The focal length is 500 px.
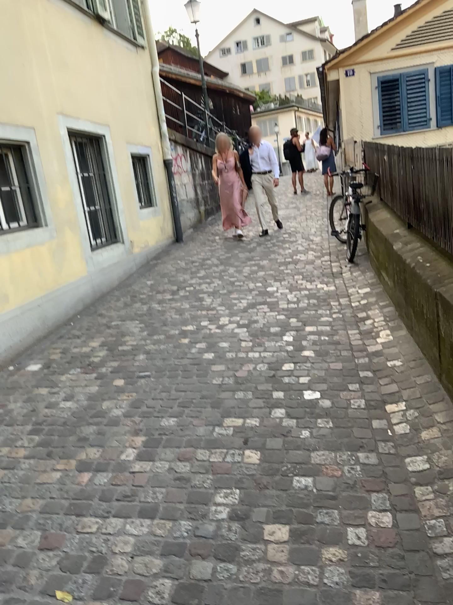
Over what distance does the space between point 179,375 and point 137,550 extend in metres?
1.54

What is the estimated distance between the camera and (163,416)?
293cm

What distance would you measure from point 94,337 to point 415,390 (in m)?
2.65

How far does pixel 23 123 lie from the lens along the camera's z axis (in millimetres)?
4879

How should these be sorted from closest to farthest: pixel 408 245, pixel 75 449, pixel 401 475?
1. pixel 401 475
2. pixel 75 449
3. pixel 408 245

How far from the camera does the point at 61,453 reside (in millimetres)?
2654

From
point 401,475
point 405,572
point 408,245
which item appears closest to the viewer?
point 405,572

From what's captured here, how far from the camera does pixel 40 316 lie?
4.41 m

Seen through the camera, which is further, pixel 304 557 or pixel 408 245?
pixel 408 245

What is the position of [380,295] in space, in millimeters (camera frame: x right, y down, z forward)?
(1367, -48, 4523)

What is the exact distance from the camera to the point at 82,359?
3.87 m

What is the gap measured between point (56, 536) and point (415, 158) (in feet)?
9.87

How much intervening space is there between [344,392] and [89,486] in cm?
151

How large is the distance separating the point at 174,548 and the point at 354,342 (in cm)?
211

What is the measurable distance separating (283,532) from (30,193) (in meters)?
4.03

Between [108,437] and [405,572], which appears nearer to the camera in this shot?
[405,572]

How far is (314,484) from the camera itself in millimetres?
2238

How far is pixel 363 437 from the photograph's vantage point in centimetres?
252

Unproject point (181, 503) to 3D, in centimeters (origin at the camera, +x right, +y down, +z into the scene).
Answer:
(-20, 88, 220)

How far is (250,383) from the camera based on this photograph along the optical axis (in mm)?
3234

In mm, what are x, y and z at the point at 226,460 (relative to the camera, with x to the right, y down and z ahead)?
(-4, 782, 2467)

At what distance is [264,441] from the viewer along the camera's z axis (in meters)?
2.59
